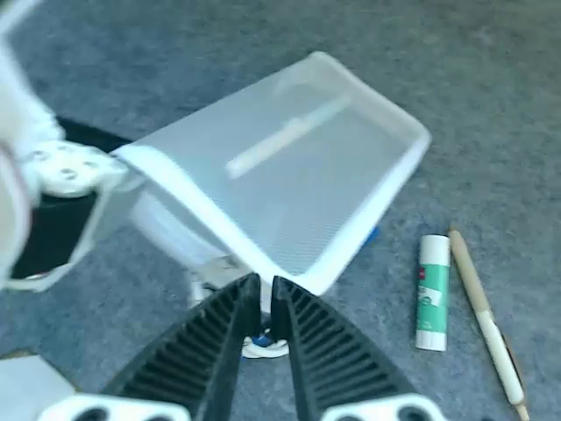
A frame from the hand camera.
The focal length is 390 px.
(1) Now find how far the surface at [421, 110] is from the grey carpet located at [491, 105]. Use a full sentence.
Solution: The grey carpet located at [491, 105] and the surface at [421, 110] are 5.8 cm apart.
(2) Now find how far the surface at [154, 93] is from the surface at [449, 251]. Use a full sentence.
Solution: The surface at [449, 251] and the surface at [154, 93] are 27.8 cm apart.
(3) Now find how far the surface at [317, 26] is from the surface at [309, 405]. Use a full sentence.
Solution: The surface at [309, 405] and the surface at [317, 26] are 34.5 cm apart.
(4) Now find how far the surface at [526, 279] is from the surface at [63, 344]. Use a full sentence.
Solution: The surface at [63, 344] and the surface at [526, 279] are 34.7 cm apart.
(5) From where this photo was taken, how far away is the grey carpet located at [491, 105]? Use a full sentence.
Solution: The distance from the camera to the grey carpet located at [491, 105] comes out to 33.1 cm.
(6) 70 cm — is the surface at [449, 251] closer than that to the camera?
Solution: yes
